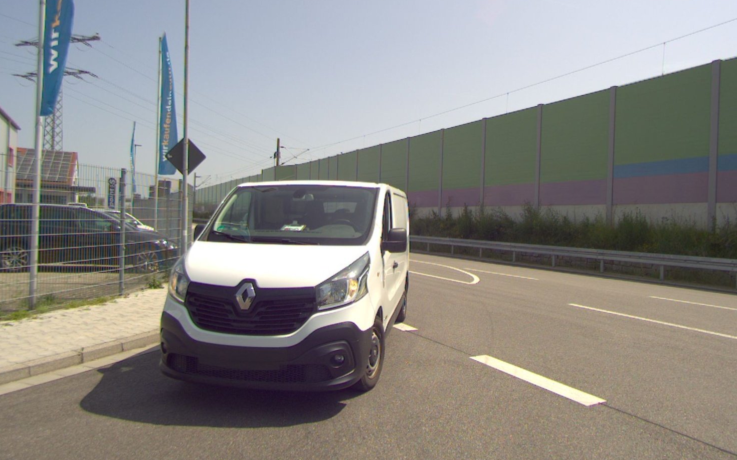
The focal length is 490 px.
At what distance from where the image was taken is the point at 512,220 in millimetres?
23402

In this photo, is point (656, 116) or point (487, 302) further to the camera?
point (656, 116)

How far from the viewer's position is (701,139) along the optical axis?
17.0 meters

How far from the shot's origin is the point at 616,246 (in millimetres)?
18291

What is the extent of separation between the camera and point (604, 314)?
794 cm

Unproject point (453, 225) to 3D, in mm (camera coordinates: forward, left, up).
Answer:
(27010, -4629, 229)

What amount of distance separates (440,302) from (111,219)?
5779mm

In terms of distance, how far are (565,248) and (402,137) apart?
17.5m

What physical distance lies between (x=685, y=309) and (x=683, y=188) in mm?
10957

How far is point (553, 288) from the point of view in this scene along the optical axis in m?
10.7

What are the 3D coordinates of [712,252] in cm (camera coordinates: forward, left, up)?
(1553, -1061, -66)

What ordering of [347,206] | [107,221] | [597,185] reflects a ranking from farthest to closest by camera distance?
[597,185] > [107,221] > [347,206]

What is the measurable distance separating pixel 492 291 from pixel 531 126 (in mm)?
15550

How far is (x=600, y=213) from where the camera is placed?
20.3 metres

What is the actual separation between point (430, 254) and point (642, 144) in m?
8.90

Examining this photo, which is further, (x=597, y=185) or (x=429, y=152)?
(x=429, y=152)

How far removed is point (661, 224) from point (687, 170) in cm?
200

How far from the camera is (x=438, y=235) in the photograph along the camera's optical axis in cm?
2470

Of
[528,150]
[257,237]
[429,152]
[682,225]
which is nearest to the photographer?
[257,237]

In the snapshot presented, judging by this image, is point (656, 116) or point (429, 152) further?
point (429, 152)

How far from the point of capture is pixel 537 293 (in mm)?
10136

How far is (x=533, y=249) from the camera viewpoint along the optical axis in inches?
835

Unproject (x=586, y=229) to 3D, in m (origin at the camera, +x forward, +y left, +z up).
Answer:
(19.76, -8.61, 0.03)
